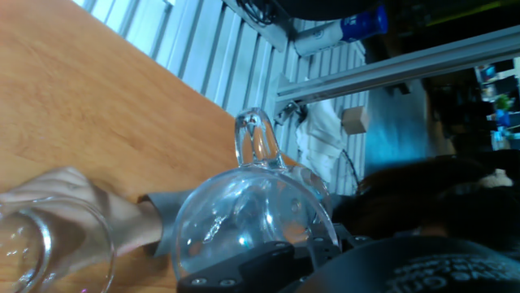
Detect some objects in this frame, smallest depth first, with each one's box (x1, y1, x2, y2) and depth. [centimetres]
1. white cloth: [479, 169, 514, 188]; 52.1 cm
2. white cloth: [296, 99, 346, 182]; 76.5 cm
3. brown cardboard box: [342, 106, 370, 135]; 89.8 cm
4. green plant: [495, 94, 511, 111]; 397.5 cm

